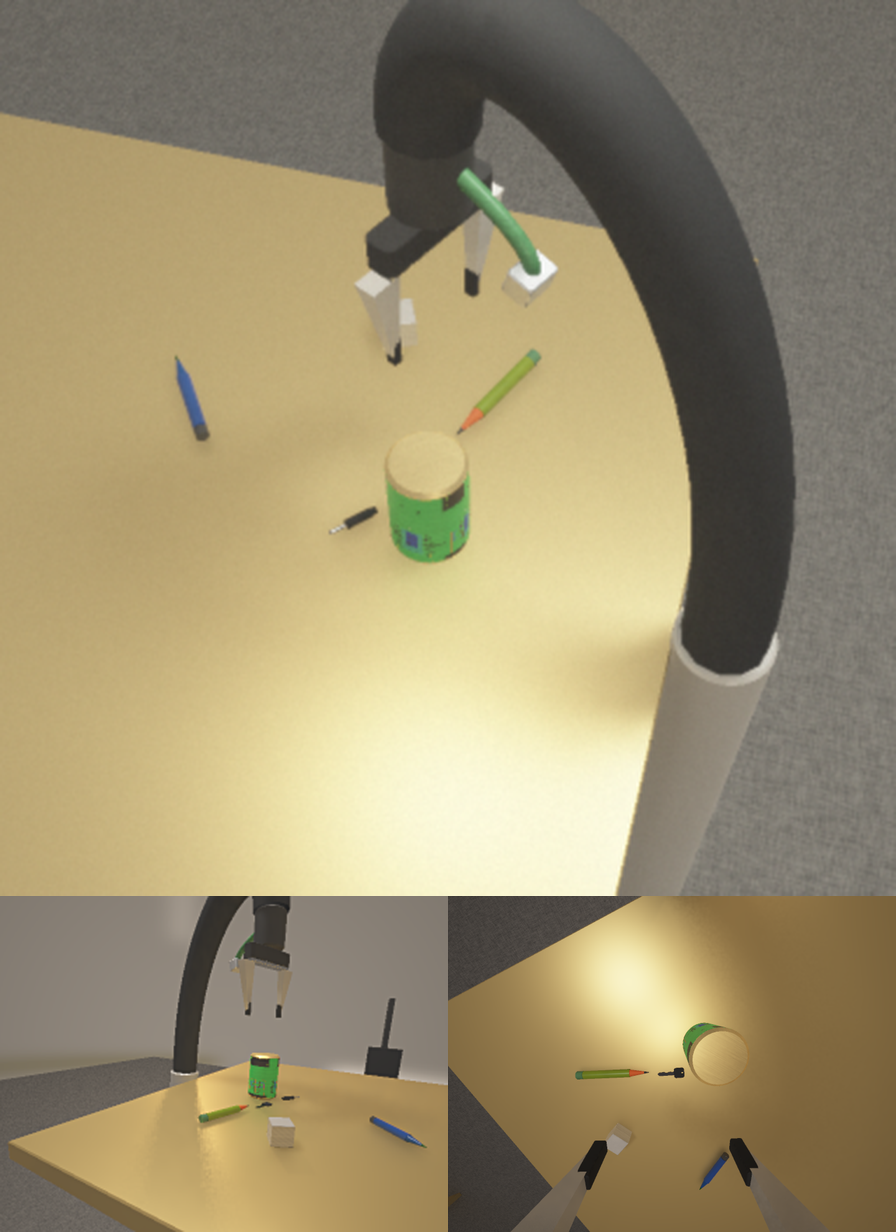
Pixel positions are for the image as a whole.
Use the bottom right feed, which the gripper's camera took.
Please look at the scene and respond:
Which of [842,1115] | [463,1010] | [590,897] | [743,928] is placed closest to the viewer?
[743,928]

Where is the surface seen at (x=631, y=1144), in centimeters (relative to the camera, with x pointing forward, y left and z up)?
(37.1, 8.9, -17.5)

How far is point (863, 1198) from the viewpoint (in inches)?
16.82

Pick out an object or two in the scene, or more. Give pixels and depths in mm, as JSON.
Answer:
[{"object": "marker", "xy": [607, 1074], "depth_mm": 308}, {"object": "can", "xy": [716, 1053], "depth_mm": 203}, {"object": "cube", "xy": [617, 1139], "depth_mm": 324}, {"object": "key", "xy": [676, 1072], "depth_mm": 322}]

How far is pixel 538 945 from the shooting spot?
1021 millimetres

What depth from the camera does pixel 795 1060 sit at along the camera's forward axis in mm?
322

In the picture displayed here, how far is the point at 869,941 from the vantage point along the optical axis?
268 millimetres

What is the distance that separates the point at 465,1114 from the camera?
133.7 cm

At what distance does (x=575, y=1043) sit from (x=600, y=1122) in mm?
168

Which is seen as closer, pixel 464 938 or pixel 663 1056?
pixel 663 1056

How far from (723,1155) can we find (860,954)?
43.1cm

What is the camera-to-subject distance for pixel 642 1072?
1.028 feet

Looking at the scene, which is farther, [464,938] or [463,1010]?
[464,938]

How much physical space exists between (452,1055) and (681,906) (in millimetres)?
470

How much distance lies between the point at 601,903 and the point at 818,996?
1.229 m

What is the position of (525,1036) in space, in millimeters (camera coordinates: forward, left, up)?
(302, 259, 48)

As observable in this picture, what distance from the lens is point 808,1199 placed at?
42.6cm

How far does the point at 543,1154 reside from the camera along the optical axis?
375 mm
